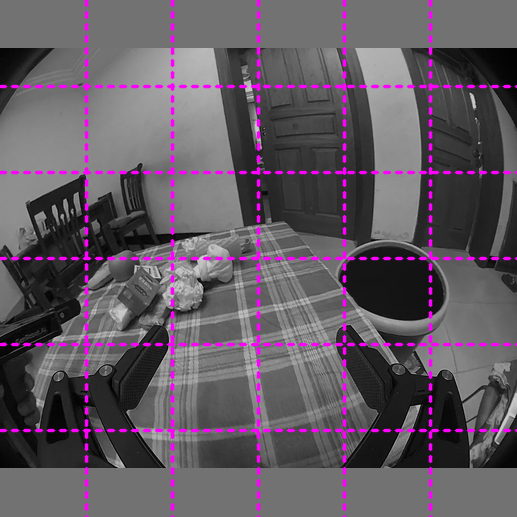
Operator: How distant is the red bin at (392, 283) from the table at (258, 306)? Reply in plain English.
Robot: 0.36 meters or so.
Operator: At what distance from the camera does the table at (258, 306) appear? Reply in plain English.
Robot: That's 0.27 meters.
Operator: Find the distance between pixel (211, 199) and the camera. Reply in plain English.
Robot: Depth: 1.57 meters.
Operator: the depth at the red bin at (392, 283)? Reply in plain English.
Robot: 0.41 meters.
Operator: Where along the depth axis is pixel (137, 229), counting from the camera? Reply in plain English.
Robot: 1.96 meters or so.
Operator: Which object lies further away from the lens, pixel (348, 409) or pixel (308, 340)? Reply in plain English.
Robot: Pixel (308, 340) lies farther out.
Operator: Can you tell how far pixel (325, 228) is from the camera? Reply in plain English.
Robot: Roughly 1.61 meters from the viewpoint.
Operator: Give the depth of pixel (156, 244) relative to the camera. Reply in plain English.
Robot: That's 1.89 meters.
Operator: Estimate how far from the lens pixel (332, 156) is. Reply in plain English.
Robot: Looks like 1.26 meters.
